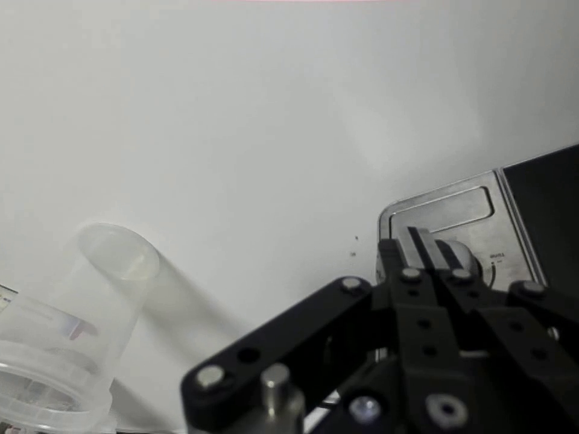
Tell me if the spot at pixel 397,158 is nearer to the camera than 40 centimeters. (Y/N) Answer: Y
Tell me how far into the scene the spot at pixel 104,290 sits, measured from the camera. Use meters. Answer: Around 0.335 meters
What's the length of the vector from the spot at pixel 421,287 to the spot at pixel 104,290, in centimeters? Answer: Around 28.5 centimeters
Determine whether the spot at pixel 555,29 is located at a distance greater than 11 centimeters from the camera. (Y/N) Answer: Y
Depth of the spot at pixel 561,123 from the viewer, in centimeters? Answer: Around 23.2 centimeters
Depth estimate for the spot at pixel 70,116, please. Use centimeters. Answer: Around 28.9 centimeters
